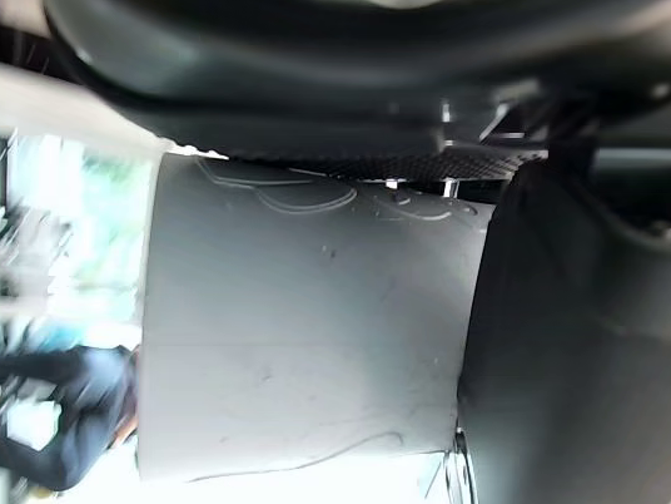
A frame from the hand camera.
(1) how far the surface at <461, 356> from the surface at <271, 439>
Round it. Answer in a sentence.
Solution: Between the surface at <461, 356> and the surface at <271, 439>, the distance is 4 cm.
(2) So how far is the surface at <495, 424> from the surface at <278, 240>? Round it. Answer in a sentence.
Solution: The vector from the surface at <495, 424> to the surface at <278, 240> has a length of 5 cm.
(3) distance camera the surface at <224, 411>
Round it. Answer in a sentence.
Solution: The z-distance from the camera to the surface at <224, 411> is 7 cm.
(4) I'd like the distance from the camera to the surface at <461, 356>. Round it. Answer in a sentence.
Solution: The depth of the surface at <461, 356> is 7 cm.
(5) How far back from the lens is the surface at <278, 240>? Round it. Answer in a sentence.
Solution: The surface at <278, 240> lies at roughly 7 cm from the camera.
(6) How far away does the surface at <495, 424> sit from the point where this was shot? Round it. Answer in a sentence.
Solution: In camera coordinates, the surface at <495, 424> has a depth of 6 cm.
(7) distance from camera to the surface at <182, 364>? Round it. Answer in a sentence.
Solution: In this image, the depth of the surface at <182, 364> is roughly 6 cm.
